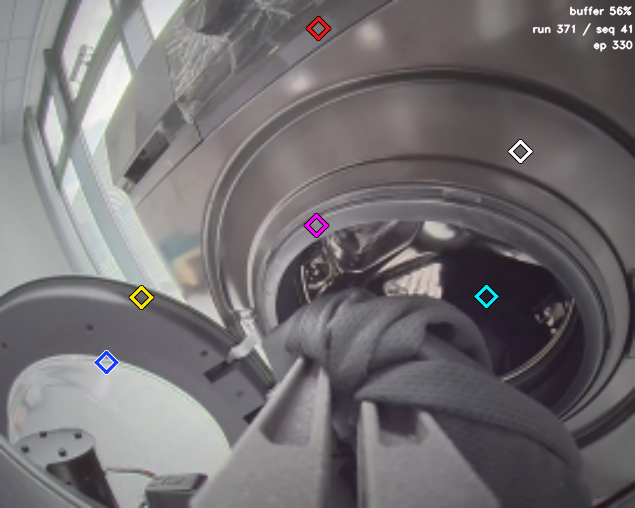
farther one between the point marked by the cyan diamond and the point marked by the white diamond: the point marked by the cyan diamond
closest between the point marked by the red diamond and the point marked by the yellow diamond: the point marked by the red diamond
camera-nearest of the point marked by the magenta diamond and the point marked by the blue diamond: the point marked by the magenta diamond
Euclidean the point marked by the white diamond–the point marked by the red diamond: 14cm
